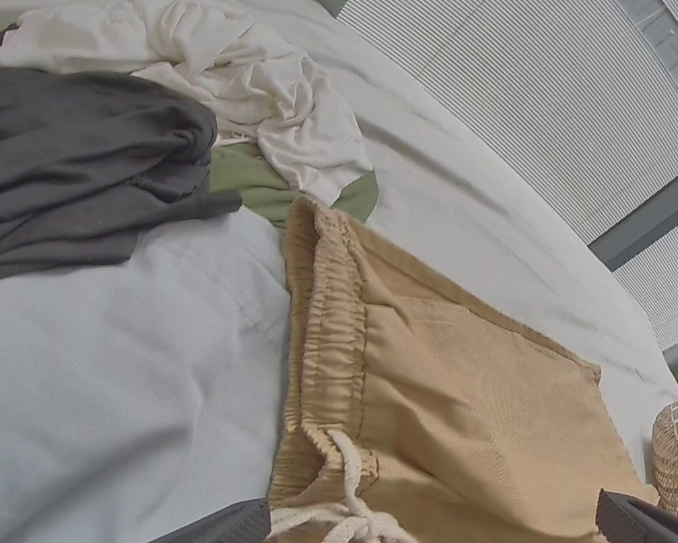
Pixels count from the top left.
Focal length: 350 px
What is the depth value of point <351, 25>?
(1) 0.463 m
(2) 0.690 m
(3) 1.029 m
(3)
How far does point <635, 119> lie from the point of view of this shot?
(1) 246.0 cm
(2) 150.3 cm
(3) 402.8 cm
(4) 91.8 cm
(4)
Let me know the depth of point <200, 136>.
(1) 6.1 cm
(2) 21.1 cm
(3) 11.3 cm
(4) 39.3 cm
(2)
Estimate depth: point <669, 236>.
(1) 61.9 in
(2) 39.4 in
(2)
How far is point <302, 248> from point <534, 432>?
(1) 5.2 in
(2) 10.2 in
(2)
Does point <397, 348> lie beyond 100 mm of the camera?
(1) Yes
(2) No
(1)
